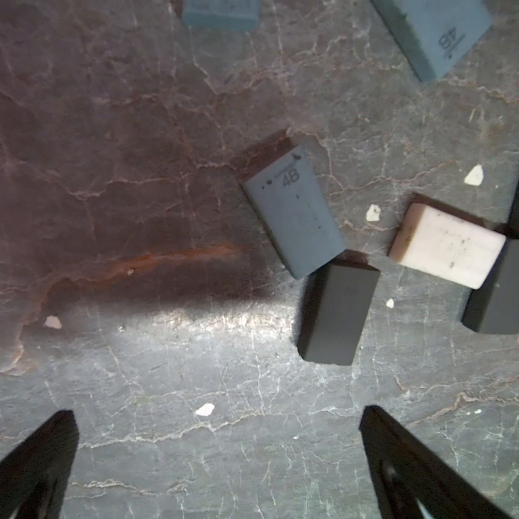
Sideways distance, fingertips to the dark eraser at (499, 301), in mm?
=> Close to 133 millimetres to the right.
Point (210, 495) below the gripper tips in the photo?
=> Yes.
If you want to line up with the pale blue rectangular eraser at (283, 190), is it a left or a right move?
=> Going by the photo, right.
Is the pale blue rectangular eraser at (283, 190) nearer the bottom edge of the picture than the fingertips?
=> No.
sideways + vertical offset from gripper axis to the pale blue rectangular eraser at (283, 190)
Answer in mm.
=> The gripper should go 24 millimetres to the right and 60 millimetres up.
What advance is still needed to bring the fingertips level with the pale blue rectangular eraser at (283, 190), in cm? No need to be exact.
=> 5 centimetres ahead.
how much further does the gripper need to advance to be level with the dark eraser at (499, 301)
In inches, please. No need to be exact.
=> That'd be 2 inches.
